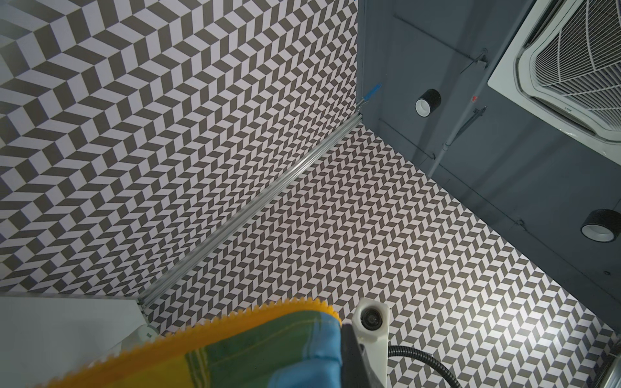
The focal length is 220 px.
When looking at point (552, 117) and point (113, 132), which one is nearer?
point (113, 132)

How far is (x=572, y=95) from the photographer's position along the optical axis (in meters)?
1.031

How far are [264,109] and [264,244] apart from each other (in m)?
0.384

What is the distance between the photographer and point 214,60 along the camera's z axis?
41.6cm

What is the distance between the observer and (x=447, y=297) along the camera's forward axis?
62.5 cm

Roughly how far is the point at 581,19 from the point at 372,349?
1.561 meters

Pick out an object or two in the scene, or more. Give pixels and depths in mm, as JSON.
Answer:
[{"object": "vent", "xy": [578, 60], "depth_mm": 988}]

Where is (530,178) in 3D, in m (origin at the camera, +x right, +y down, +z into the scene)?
(1.877, -0.306, 2.082)

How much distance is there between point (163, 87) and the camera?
1.269 feet

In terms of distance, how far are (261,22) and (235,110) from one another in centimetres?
17.4

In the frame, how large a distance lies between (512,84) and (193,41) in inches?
61.26

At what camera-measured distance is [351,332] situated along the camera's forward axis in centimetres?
8.7

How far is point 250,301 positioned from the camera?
0.660 metres

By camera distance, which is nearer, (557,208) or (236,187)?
(236,187)

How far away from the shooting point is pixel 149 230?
545 mm

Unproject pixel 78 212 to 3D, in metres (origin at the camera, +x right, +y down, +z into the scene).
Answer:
(-0.485, 0.002, 0.413)

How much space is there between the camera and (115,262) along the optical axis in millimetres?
531

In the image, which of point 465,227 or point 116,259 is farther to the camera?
point 465,227
